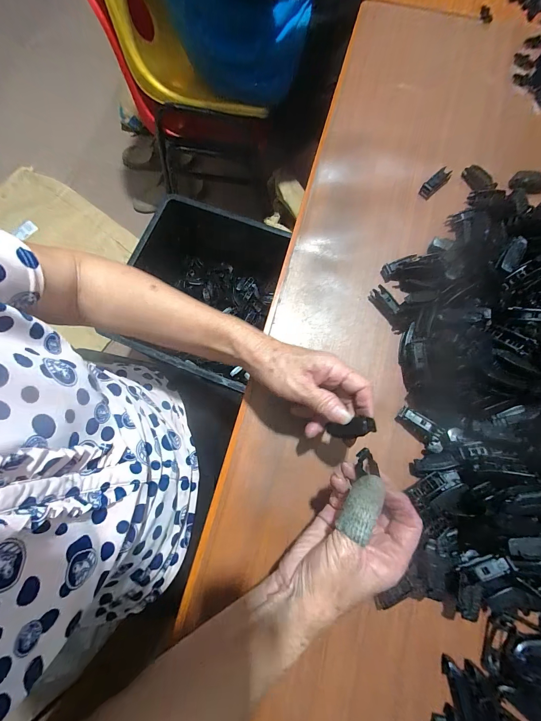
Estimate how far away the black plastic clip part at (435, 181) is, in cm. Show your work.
Endpoints: (420, 196), (450, 170)
Actual size ≈ 5.6 cm
Size in the image = √((450 - 420)² + (196 - 170)²) = 40 px
Focal length ≈ 290 px
Distance from the camera = focal length × actual size / size in the image = 290 × 5.6 / 40 = 40.6 cm
